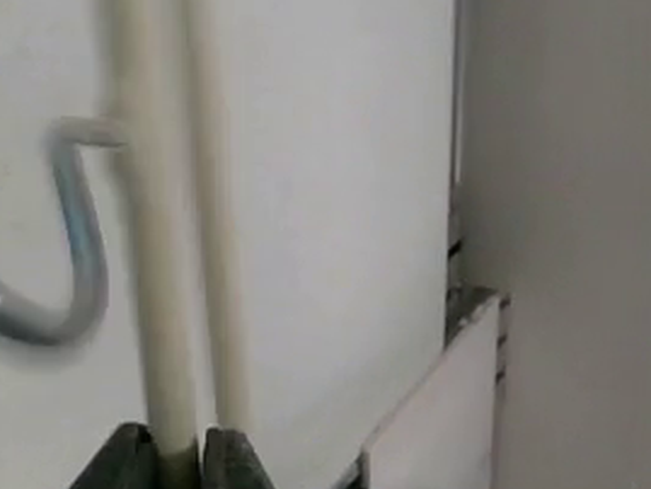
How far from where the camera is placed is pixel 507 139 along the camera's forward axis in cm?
60.2

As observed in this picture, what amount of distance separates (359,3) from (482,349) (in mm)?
296

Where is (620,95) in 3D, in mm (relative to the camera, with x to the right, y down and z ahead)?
(163, -81, 558)

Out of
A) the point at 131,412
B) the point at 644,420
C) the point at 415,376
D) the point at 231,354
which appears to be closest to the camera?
the point at 131,412

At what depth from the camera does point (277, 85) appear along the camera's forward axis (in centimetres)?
36.1

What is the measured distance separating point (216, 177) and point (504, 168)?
1.036 ft

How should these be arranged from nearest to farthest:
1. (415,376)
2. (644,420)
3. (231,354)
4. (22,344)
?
1. (22,344)
2. (231,354)
3. (415,376)
4. (644,420)

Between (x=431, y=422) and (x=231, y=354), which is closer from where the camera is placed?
(x=231, y=354)

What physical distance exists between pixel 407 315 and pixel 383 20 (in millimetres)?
163

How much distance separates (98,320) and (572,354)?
0.424m

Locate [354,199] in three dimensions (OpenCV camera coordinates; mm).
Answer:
(12, -19, 436)

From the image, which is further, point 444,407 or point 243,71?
point 444,407

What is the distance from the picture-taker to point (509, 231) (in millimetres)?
627

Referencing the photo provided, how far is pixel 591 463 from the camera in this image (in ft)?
2.182

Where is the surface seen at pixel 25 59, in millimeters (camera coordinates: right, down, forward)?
(-79, -48, 246)

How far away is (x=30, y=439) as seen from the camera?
10.57 inches

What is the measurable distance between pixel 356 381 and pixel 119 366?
0.635 ft

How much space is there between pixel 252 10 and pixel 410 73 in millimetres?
144

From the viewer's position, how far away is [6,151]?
24.5 centimetres

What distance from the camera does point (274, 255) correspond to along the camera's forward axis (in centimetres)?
38.1

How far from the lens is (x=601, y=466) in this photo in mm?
661

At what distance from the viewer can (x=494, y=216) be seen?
2.061 ft

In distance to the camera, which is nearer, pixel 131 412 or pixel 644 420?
pixel 131 412
